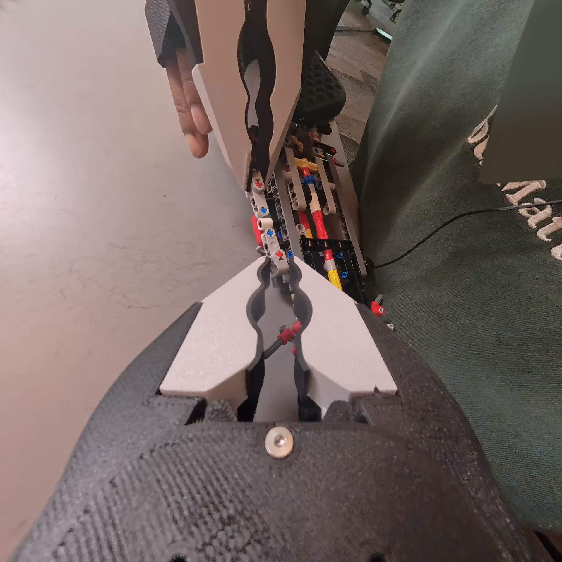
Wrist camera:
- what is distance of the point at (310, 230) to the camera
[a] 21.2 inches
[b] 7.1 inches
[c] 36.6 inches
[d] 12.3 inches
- [b]
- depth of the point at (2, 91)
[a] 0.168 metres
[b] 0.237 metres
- [a]
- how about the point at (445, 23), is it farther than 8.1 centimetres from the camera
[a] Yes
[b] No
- [a]
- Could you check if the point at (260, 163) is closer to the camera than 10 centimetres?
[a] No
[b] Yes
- [a]
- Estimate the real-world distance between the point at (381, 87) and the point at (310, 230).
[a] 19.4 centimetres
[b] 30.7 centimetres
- [a]
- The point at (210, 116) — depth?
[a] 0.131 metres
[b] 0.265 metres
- [a]
